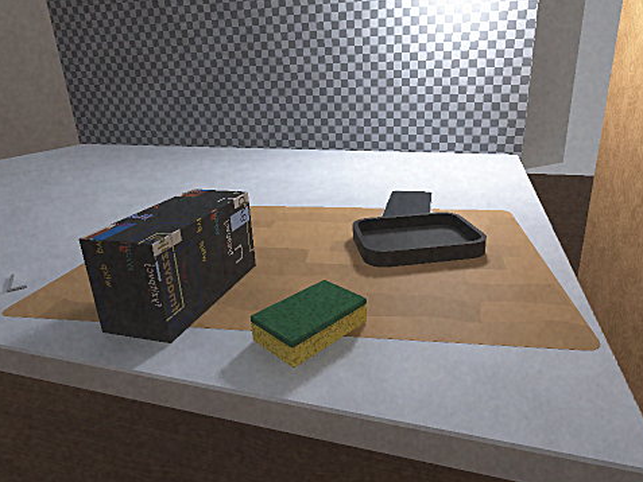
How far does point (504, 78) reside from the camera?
98.5cm

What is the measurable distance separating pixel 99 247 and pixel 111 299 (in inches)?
1.91

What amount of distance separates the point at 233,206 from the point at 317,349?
18.3cm

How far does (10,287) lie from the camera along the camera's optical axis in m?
0.486

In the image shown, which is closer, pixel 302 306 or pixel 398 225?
pixel 302 306

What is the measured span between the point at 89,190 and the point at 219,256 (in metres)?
0.596

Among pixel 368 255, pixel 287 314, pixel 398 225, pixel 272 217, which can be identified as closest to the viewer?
pixel 287 314

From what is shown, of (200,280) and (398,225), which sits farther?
(398,225)

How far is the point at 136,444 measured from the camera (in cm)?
147.1

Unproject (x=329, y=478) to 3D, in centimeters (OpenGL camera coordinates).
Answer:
(2.8, -70.2, -129.4)

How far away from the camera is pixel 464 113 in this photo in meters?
1.047

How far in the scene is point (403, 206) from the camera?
2.167 feet

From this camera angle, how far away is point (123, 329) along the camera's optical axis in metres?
0.385

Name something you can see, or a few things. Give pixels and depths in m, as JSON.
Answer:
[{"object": "phone", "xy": [409, 203], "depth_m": 0.672}, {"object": "sponge", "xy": [308, 321], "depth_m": 0.346}, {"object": "box", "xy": [169, 263], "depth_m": 0.359}, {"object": "tray", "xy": [417, 234], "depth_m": 0.561}]

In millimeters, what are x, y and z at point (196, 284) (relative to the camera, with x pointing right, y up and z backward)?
(-114, -39, -398)

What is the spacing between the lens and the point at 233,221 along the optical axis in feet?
1.475

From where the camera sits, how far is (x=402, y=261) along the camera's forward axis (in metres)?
0.482

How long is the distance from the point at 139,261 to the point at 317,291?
15.0 cm
